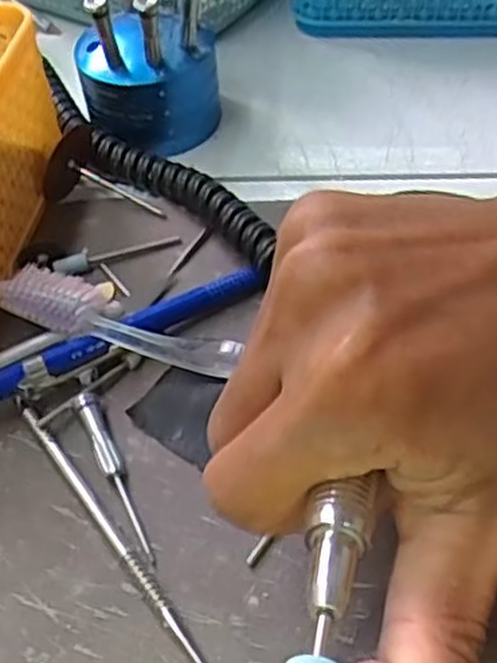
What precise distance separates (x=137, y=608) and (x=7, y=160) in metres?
0.164

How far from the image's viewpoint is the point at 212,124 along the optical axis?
0.347m

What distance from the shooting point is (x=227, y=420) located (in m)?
0.182

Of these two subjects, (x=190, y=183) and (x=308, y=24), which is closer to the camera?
(x=190, y=183)

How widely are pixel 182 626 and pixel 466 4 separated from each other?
314 millimetres

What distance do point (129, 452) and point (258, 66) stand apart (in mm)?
223

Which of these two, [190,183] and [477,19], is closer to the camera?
[190,183]

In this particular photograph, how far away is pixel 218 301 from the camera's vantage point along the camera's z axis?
273 millimetres

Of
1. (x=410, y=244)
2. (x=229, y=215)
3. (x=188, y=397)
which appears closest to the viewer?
(x=410, y=244)

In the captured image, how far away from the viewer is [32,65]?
0.293m

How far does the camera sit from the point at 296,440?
0.500ft

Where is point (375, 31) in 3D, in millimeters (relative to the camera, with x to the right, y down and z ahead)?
(61, -146, 392)

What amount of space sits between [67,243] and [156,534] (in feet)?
0.444

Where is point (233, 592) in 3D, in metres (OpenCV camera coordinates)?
(-0.004, 0.071, 0.210)

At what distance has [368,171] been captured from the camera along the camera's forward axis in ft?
1.086

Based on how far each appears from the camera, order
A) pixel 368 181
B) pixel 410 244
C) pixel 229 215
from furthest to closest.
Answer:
pixel 368 181, pixel 229 215, pixel 410 244

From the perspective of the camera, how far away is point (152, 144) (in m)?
0.338

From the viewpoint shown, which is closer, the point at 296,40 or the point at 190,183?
the point at 190,183

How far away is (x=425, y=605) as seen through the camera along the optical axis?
0.475 feet

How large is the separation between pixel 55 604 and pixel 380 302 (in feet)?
0.413

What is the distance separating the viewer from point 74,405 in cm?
24.8

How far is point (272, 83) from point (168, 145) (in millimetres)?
70

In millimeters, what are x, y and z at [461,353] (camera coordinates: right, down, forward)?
(41, 4, 152)
